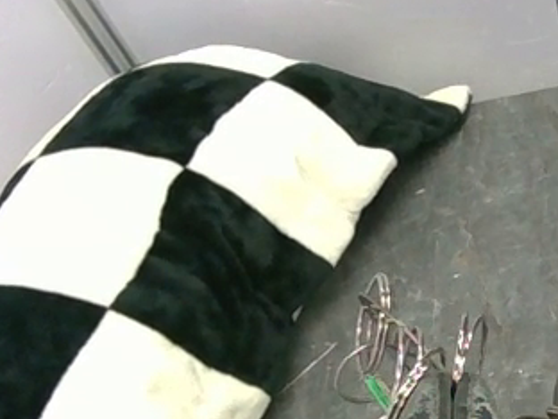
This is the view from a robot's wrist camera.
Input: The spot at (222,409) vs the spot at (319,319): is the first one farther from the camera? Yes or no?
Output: no
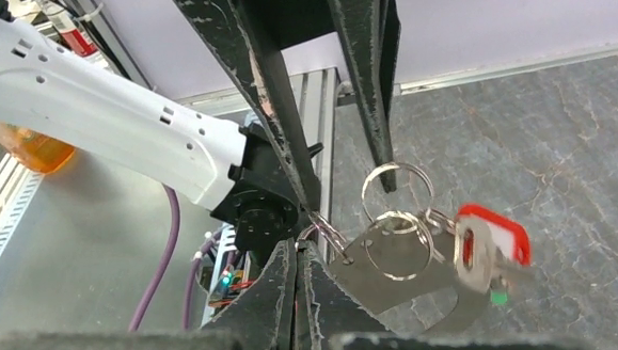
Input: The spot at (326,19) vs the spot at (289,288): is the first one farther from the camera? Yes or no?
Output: yes
